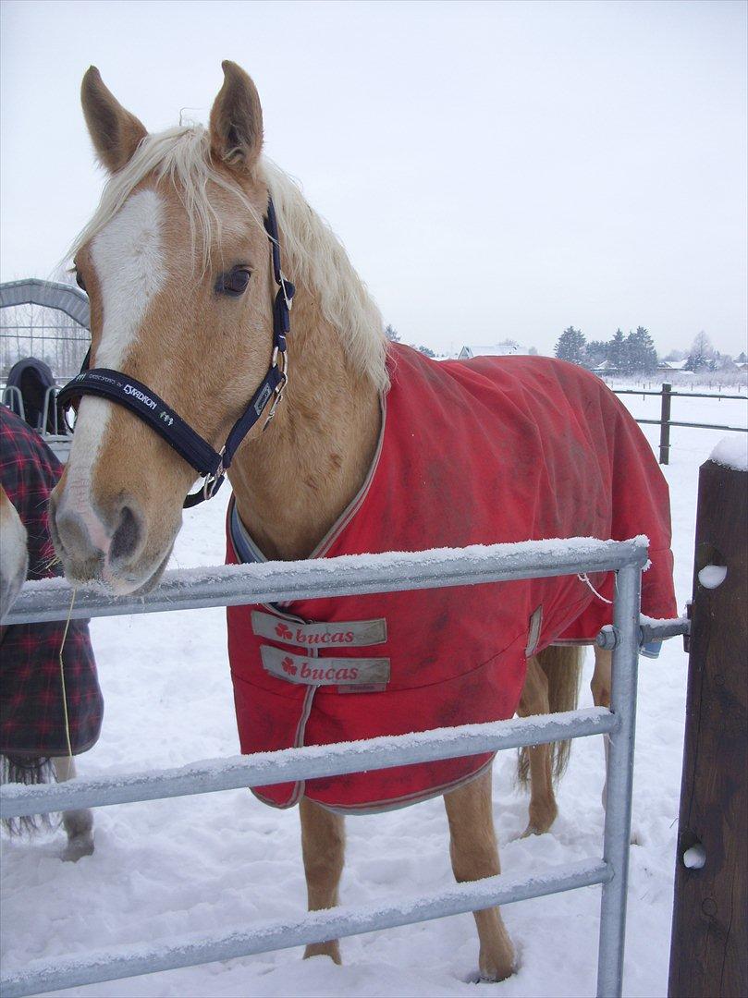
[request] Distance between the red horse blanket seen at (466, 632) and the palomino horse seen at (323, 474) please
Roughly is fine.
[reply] 0.4m or so.
